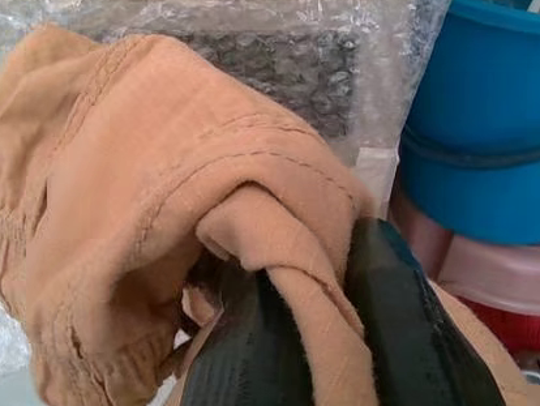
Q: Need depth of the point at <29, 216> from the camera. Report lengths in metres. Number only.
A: 0.148
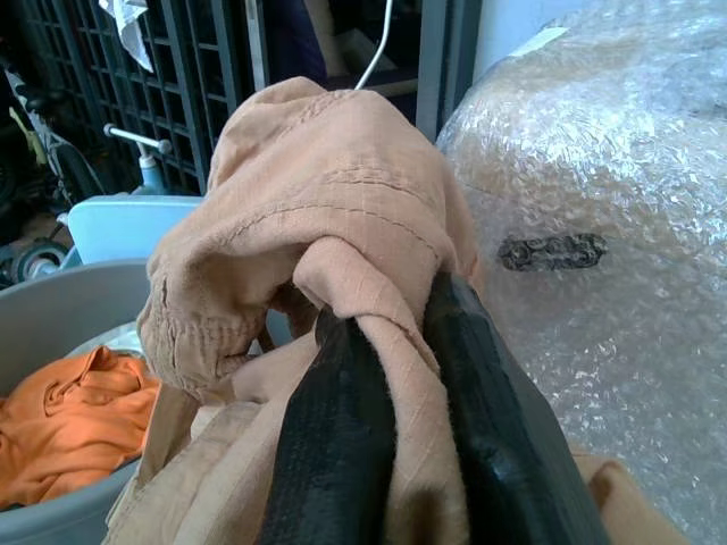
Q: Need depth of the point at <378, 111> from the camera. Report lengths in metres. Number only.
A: 0.130
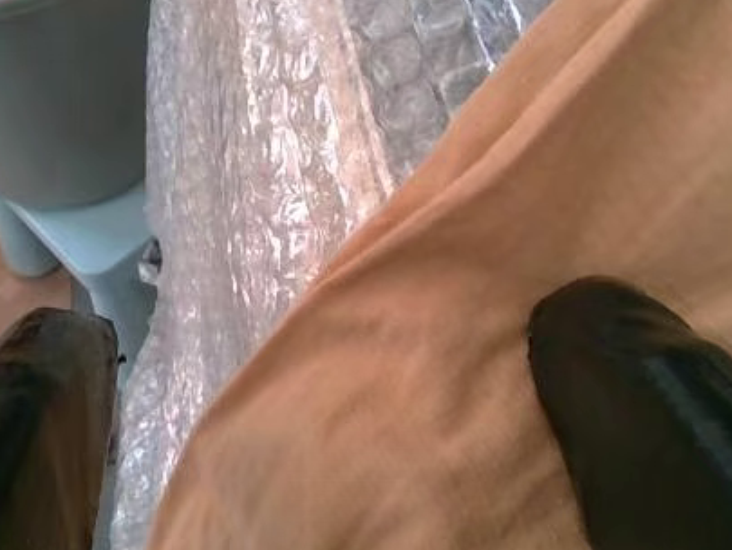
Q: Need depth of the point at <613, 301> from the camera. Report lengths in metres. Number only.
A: 0.089
